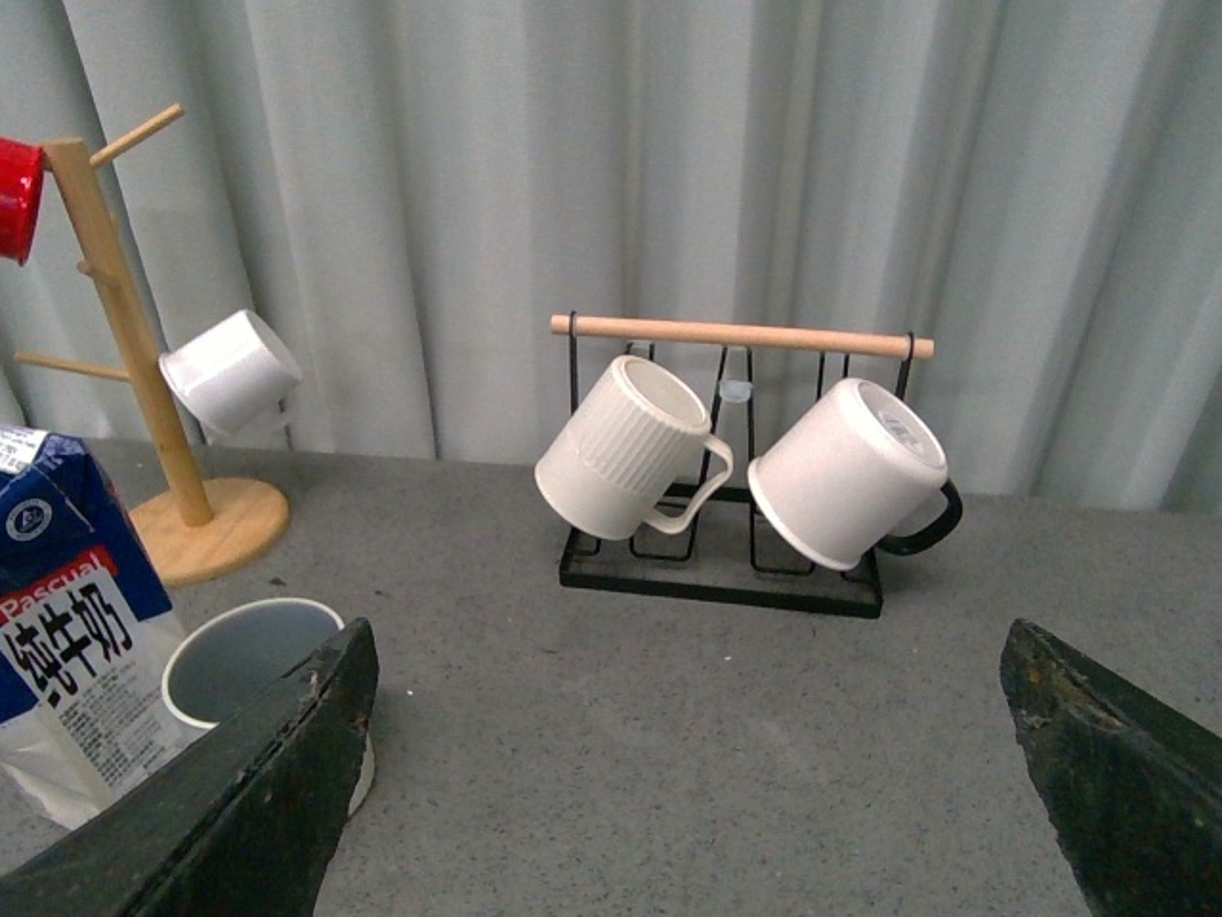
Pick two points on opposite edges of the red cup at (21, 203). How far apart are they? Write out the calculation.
True span ≈ 6.5 cm
Edge pixels: (21, 144), (21, 262)
Apparent span = 262 - 144 = 118 px
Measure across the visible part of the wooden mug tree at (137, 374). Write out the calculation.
True span ≈ 29.6 cm
Edge pixels: (74, 138), (192, 581)
Apparent span = √((192 - 74)² + (581 - 138)²) = 458 px
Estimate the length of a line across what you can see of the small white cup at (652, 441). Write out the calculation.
True span ≈ 11.4 cm
Edge pixels: (585, 532), (690, 392)
Apparent span = √((690 - 585)² + (532 - 392)²) = 175 px
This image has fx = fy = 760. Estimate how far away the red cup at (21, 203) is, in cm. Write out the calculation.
Depth = focal length · true span / apparent span = 760 · 6.5 / 118 = 41.9 cm
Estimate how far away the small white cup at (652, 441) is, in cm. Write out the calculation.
Depth = focal length · true span / apparent span = 760 · 11.4 / 175 = 49.5 cm
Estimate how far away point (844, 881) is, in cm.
36.0
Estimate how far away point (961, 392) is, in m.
0.645
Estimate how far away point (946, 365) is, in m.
0.644
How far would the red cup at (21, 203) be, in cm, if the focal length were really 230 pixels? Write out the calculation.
Depth = focal length · true span / apparent span = 230 · 6.5 / 118 = 12.7 cm
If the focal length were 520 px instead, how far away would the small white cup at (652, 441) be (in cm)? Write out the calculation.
Depth = focal length · true span / apparent span = 520 · 11.4 / 175 = 33.9 cm
